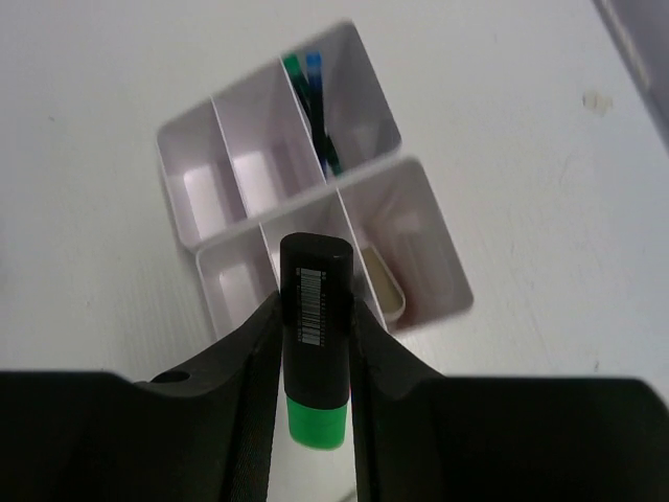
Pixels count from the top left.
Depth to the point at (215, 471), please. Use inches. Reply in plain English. The camera is separated from the point at (215, 471) by 2.5 in.
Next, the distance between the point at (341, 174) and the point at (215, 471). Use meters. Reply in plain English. The point at (215, 471) lies at a distance from the point at (341, 174) of about 0.279 m.
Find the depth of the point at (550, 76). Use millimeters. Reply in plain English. The point at (550, 76) sits 417 mm from the camera.
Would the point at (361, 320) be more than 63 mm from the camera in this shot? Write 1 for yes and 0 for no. 1
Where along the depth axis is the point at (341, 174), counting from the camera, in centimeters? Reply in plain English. The camera sees the point at (341, 174) at a depth of 32.4 cm.
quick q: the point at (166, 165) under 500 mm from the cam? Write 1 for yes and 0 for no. 1
